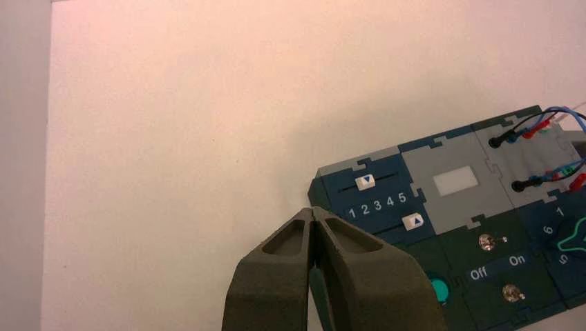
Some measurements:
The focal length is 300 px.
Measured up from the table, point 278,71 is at 0.0 centimetres.
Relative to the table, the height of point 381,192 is 8.6 centimetres.
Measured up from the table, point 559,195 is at 8.5 centimetres.
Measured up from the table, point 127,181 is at 0.0 centimetres.
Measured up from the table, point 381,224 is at 8.6 centimetres.
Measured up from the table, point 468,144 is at 8.6 centimetres.
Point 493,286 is 8.4 centimetres above the table.
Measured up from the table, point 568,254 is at 8.4 centimetres.
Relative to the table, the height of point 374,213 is 8.7 centimetres.
